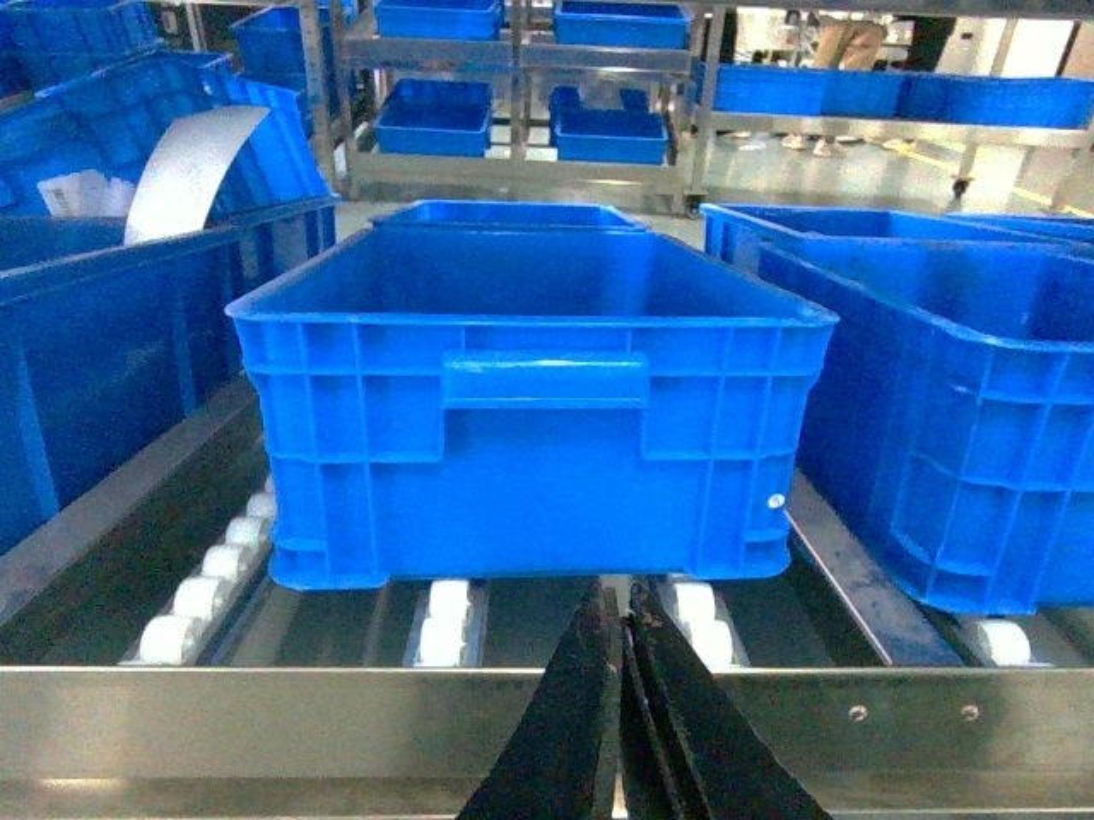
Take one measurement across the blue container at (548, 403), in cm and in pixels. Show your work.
True size ~ 29.0 cm
Edge pixels: (263, 411), (805, 396)
Size in pixels = sqrt((805 - 263)**2 + (411 - 396)**2) = 542 px
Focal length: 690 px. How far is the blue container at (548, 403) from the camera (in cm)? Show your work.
Depth = focal length * true size / size in pixels = 690 * 29.0 / 542 = 36.9 cm
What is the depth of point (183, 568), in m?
0.462
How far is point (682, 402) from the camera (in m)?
0.368
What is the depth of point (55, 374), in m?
0.447
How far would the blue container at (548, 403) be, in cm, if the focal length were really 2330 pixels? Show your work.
Depth = focal length * true size / size in pixels = 2330 * 29.0 / 542 = 124.7 cm
